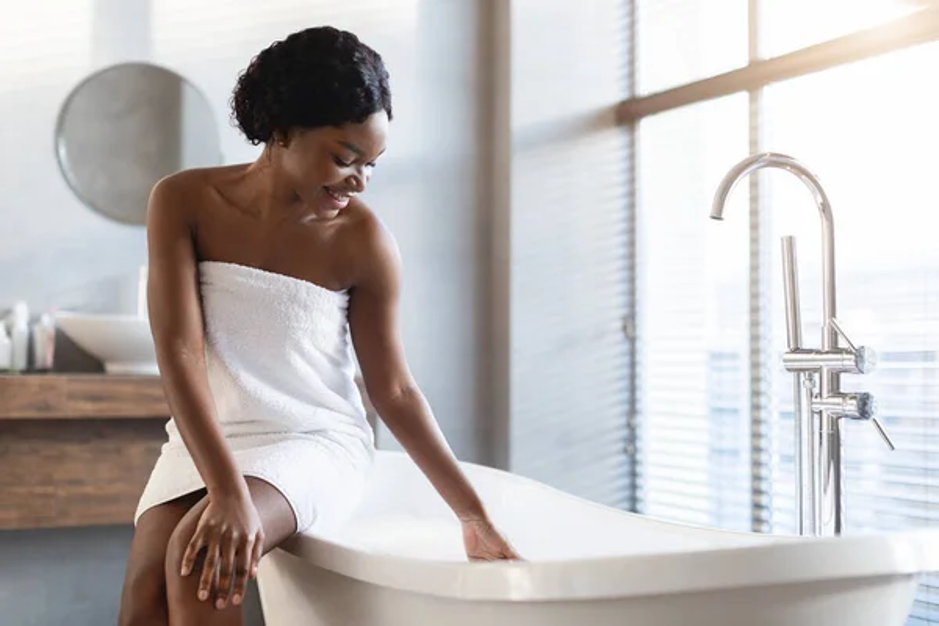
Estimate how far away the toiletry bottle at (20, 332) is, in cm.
310.4
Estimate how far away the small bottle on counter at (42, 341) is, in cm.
313.7
